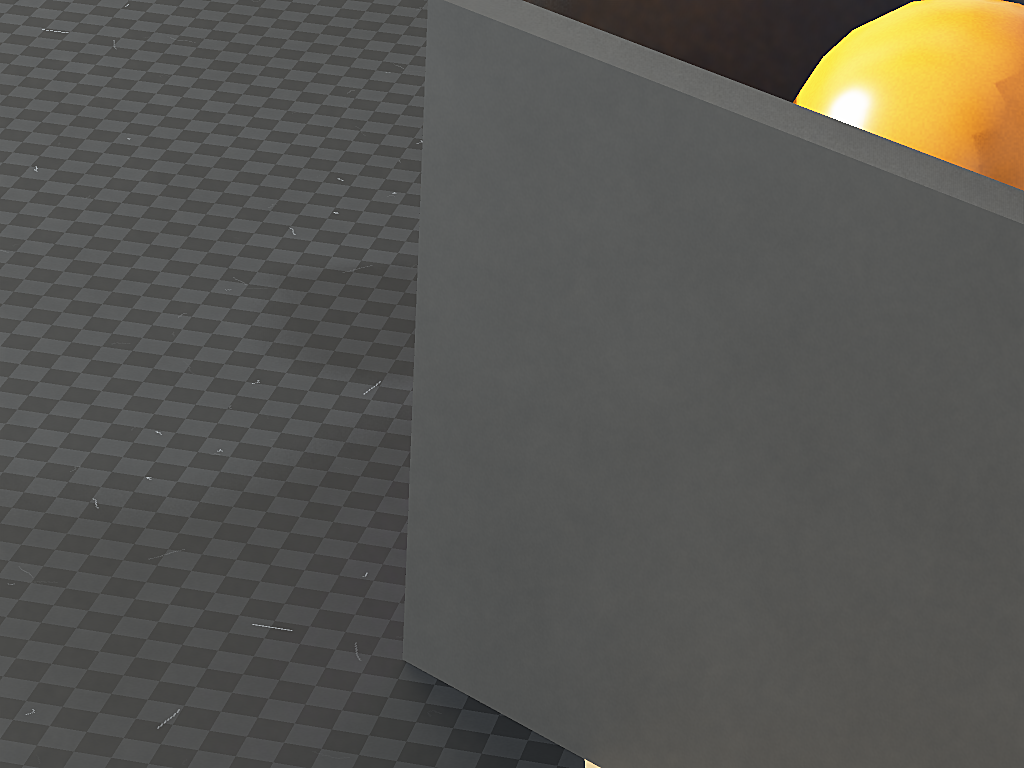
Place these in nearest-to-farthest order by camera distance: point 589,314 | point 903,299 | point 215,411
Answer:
point 903,299 < point 589,314 < point 215,411

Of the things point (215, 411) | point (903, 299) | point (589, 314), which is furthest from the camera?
point (215, 411)

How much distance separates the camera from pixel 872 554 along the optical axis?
77.2 centimetres

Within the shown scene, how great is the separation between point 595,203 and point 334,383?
24.1 centimetres

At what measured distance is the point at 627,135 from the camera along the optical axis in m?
0.788

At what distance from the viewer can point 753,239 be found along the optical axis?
770mm

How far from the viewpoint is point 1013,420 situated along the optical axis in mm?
734

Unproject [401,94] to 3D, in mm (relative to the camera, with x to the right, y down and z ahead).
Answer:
(-37, -96, 1227)

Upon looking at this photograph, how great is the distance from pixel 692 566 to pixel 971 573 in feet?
0.260

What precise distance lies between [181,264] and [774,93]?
0.255 meters

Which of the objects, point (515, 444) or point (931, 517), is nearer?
point (931, 517)

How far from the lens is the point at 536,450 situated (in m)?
0.837

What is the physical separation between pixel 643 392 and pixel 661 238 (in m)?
0.037

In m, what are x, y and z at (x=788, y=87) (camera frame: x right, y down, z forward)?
(0.068, -0.072, 0.905)

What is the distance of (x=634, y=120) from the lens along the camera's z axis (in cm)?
78.5

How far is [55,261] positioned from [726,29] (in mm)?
288

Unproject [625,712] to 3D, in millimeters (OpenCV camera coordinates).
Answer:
(26, 75, 842)

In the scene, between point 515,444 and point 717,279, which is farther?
point 515,444

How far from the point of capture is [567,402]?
82.5cm

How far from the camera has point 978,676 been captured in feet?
2.497

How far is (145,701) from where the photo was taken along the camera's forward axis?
871 mm

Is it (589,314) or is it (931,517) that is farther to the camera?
(589,314)

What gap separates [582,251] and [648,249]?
20 mm
